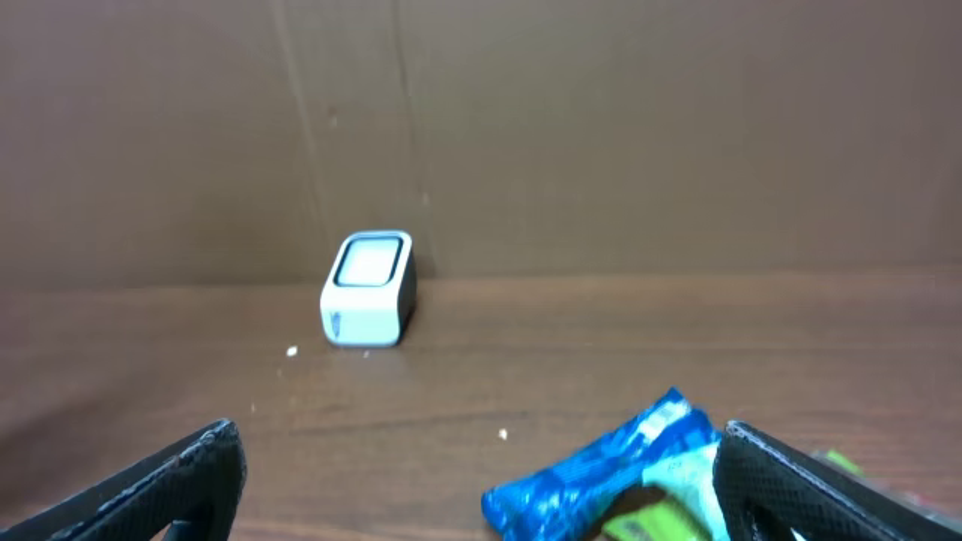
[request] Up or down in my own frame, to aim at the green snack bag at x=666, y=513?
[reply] down
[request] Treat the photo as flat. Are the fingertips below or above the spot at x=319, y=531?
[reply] above
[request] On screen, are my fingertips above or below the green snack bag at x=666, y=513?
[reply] above
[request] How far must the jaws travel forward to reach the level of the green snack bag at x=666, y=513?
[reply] 14.7 cm
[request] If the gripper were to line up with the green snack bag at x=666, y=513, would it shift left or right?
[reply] right
